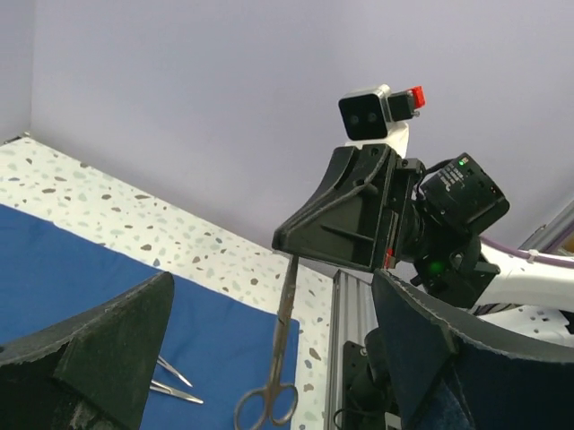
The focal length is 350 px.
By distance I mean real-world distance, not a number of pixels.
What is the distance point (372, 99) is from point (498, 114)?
418 mm

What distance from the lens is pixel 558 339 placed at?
0.43m

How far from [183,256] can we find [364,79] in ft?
1.46

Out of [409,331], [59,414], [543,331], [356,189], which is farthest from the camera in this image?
[543,331]

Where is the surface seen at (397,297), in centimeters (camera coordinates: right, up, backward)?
(3.5, -2.6, -11.5)

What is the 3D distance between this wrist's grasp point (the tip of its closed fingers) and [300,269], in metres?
0.61

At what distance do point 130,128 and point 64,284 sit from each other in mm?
351

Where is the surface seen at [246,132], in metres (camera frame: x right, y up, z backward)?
(-0.090, 0.165, -0.673)

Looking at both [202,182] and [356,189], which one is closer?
[356,189]

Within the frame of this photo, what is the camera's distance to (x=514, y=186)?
2.135 ft

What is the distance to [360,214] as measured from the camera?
0.875ft

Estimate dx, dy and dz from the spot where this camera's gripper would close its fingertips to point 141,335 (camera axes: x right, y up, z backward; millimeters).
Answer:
(-41, -14, 35)

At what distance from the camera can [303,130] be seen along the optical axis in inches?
25.82

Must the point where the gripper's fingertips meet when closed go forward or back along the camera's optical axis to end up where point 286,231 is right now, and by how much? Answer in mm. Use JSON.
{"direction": "forward", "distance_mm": 79}

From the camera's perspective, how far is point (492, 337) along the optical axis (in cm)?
7.7

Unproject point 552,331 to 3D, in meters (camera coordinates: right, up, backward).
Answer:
(0.328, -0.143, -0.437)

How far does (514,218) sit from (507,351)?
2.398ft

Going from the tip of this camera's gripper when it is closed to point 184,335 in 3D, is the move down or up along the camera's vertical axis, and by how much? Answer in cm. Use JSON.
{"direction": "down", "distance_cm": 14.5}

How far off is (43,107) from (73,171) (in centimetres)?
15.9

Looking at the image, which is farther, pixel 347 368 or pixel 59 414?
pixel 347 368

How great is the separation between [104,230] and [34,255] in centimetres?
11.6

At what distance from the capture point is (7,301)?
43.3 centimetres

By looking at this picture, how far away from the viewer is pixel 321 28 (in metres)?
0.57

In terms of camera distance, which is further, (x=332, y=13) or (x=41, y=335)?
(x=332, y=13)

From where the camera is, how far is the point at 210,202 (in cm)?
75.7

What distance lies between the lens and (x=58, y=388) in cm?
7.3

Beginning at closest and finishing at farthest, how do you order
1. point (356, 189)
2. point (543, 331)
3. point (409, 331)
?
point (409, 331) < point (356, 189) < point (543, 331)
